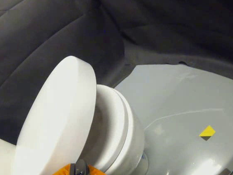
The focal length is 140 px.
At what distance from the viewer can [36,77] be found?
70.4cm

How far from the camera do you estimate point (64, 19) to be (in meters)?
0.70

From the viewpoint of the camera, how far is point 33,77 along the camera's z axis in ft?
2.27

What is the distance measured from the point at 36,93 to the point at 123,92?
54.2 cm

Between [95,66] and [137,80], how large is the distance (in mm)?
296

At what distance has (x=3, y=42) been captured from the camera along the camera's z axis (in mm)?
540

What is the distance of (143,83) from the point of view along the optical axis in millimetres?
792

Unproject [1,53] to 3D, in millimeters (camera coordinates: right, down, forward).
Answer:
(-621, -267, 549)

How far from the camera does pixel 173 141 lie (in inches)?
16.61

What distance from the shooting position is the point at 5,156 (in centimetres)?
29.2

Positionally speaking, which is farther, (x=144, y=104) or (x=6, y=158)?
(x=144, y=104)

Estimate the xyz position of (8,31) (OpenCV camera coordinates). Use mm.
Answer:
(-568, -422, 540)

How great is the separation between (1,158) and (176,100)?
0.75m

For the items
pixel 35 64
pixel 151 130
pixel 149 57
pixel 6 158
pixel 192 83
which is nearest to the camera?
pixel 6 158

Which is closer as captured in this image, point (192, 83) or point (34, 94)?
point (192, 83)

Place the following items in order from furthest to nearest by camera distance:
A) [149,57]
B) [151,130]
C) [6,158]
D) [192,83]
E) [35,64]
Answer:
1. [149,57]
2. [35,64]
3. [192,83]
4. [151,130]
5. [6,158]

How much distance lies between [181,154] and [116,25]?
0.96 m

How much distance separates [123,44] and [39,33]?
1.933 feet

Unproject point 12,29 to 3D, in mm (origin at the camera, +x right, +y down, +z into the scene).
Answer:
(-545, -431, 551)

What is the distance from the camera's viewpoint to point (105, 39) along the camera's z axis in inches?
35.25

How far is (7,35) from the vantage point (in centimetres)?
54.0

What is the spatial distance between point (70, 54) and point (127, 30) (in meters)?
0.45

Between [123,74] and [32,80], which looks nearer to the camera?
[32,80]
